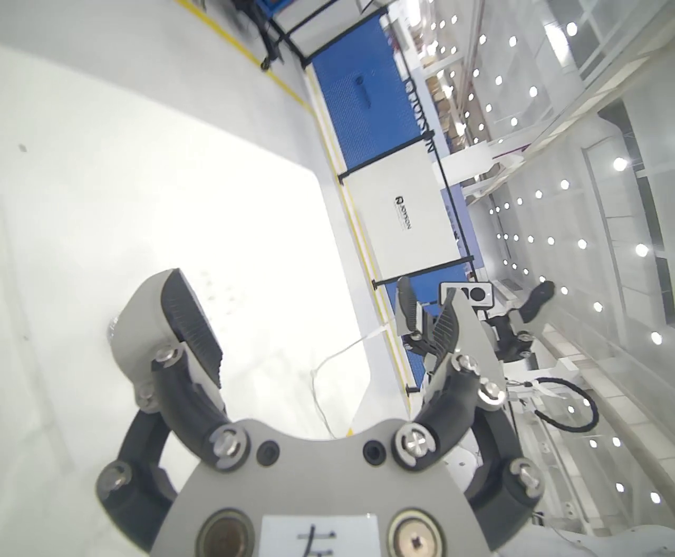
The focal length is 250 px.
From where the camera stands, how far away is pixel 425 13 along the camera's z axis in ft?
20.156

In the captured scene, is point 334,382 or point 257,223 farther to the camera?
point 334,382

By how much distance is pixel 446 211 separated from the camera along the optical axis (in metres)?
2.658

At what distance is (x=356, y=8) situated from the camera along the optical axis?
7.215 ft

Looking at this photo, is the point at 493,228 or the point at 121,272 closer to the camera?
the point at 121,272

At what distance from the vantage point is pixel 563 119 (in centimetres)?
479.4

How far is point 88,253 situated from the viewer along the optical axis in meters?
0.195

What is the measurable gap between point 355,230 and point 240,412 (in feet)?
9.393

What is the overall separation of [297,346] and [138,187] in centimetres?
31.0

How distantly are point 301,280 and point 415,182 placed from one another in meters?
2.638

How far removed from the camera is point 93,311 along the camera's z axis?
190 mm

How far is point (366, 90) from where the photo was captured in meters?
2.563

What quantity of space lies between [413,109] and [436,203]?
97.0 cm

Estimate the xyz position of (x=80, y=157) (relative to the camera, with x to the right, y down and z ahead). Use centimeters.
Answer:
(-21.2, -10.4, 20.0)

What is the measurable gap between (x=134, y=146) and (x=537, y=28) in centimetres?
810.0

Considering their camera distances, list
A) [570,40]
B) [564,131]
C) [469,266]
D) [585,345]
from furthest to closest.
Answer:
1. [585,345]
2. [564,131]
3. [570,40]
4. [469,266]

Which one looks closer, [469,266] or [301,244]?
[301,244]

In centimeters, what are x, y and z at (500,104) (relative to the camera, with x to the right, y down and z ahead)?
(442.6, -450.4, 618.7)

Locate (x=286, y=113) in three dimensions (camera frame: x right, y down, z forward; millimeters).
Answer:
(-360, -1419, 2119)

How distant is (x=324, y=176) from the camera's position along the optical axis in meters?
2.551

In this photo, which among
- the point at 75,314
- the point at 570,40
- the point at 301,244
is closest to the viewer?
the point at 75,314

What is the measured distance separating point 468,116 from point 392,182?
6101 millimetres

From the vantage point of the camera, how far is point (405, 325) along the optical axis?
11.49 inches
